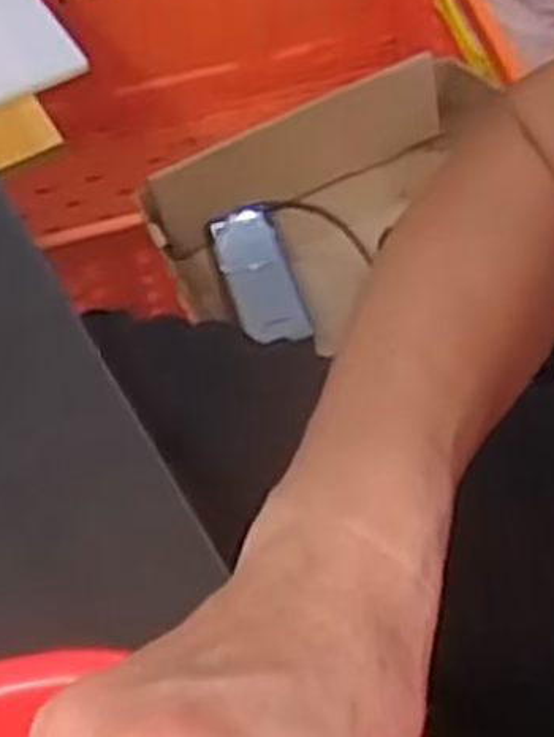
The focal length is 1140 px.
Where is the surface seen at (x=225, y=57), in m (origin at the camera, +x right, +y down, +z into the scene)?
(-0.063, -0.390, 1.467)

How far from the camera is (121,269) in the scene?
1092mm

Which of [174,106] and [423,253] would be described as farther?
[174,106]

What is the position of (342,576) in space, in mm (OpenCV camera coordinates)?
(15, 48, 258)

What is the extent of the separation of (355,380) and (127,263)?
0.781 meters

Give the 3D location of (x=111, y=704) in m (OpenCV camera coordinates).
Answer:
(-0.032, 0.065, 0.218)

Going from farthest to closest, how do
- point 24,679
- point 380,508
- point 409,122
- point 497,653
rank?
point 409,122 > point 497,653 > point 24,679 > point 380,508

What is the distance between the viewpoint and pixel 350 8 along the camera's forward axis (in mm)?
1450

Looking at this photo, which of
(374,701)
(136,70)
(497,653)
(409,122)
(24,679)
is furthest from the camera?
(136,70)

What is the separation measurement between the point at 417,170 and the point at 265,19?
0.528 m

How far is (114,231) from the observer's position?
3.456 ft

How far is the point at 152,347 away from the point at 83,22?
1013mm

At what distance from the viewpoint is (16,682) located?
33.9 centimetres

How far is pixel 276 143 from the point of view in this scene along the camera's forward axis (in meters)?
0.921

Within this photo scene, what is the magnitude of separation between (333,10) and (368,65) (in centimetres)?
11.3

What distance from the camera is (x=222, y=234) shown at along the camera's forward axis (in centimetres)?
90.2

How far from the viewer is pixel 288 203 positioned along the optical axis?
94.6cm

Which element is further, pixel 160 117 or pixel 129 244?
pixel 160 117

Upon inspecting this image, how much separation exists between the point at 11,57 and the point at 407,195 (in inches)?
13.35

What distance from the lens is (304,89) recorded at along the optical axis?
1.540m

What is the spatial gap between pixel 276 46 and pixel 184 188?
627 mm

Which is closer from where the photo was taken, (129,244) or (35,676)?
(35,676)

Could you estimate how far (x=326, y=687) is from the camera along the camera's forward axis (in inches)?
9.10
